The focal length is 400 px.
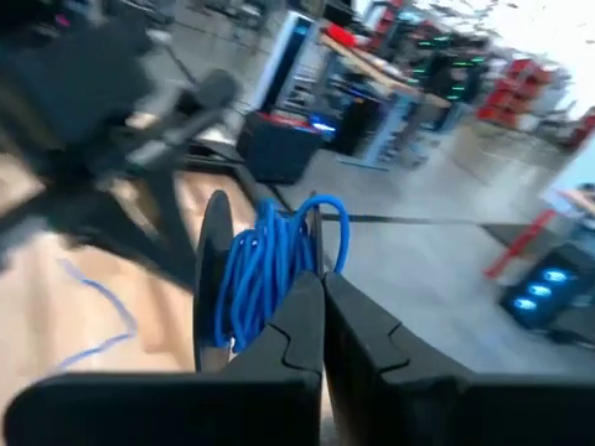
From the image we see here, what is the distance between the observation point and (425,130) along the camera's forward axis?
369.2 centimetres

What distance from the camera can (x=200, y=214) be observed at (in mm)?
564

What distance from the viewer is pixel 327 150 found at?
10.969ft

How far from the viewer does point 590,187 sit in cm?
261.6

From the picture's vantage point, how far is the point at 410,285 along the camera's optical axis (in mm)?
2230

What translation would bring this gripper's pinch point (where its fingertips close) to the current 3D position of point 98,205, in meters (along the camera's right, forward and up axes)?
(-0.100, 0.074, 0.026)

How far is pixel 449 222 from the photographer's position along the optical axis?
3.230 m

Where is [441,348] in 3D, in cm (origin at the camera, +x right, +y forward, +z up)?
(67.6, 190.4, -59.0)

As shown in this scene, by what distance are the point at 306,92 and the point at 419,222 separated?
5.095 ft

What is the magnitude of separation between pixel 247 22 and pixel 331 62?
1.531 metres

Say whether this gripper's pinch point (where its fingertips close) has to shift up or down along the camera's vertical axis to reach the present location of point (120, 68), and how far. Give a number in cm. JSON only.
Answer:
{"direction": "up", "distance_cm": 8.1}

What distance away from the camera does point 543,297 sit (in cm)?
233.0

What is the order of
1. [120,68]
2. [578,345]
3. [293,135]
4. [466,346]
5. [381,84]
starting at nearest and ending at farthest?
1. [120,68]
2. [466,346]
3. [293,135]
4. [578,345]
5. [381,84]

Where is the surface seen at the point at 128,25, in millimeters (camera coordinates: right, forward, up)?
(-69, 159, 81)

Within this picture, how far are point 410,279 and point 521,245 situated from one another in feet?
3.240

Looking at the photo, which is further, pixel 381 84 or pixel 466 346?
pixel 381 84

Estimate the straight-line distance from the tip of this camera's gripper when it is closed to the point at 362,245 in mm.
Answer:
2261

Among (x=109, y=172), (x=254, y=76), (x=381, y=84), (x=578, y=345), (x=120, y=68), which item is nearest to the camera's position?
(x=120, y=68)

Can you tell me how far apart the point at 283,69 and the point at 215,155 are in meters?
1.827

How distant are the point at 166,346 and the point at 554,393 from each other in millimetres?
388

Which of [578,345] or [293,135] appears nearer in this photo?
[293,135]

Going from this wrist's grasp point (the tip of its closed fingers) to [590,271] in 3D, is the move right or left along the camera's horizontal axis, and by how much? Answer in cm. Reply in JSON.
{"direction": "right", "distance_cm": 160.1}

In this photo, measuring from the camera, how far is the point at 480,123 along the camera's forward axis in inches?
201.10

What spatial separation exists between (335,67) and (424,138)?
107.6cm

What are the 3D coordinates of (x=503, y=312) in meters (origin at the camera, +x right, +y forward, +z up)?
(1.239, 2.446, -0.540)

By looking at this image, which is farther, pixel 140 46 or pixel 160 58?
pixel 160 58

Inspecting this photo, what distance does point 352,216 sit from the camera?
258.2 centimetres
